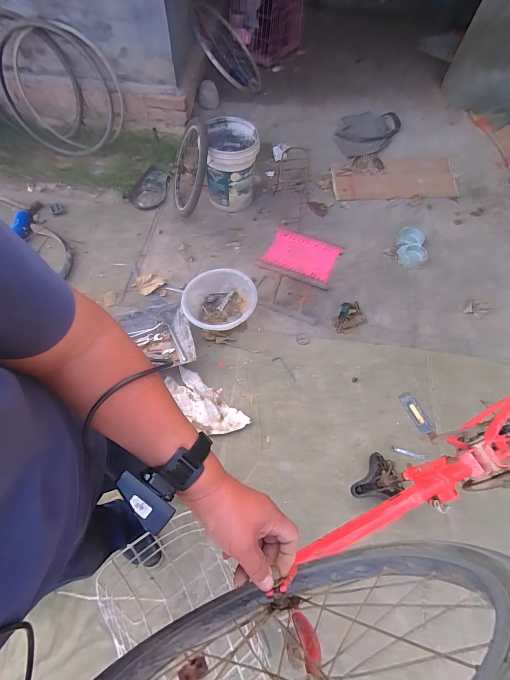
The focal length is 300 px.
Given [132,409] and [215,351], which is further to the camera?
[215,351]

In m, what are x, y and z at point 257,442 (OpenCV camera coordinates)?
(0.011, 0.409, 1.196)

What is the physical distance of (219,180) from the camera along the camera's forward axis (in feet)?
5.129

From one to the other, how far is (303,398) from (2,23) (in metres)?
2.497

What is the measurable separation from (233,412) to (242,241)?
930 millimetres

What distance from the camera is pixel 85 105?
75.32 inches

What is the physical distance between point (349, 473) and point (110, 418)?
42.86 inches

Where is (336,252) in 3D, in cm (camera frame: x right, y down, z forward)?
(33.9, -36.6, 125.3)

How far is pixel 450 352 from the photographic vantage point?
4.419 ft

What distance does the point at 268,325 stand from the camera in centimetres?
143.8

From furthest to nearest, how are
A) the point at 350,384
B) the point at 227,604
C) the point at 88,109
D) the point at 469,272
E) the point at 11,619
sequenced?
the point at 88,109, the point at 469,272, the point at 350,384, the point at 227,604, the point at 11,619

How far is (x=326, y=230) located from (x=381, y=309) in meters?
0.533

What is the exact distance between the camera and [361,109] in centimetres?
172.1

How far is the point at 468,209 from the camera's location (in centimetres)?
161.2

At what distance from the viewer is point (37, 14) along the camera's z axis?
61.31 inches

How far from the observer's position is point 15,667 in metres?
0.880

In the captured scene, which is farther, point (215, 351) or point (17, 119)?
point (17, 119)

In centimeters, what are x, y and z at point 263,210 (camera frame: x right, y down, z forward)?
(4.7, -74.3, 172.2)

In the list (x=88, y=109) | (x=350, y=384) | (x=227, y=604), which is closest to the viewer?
(x=227, y=604)

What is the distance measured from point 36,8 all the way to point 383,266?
220.7cm

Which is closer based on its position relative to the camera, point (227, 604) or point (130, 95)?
point (227, 604)

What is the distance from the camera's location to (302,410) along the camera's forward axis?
49.46 inches

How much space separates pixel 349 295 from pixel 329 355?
0.338 m
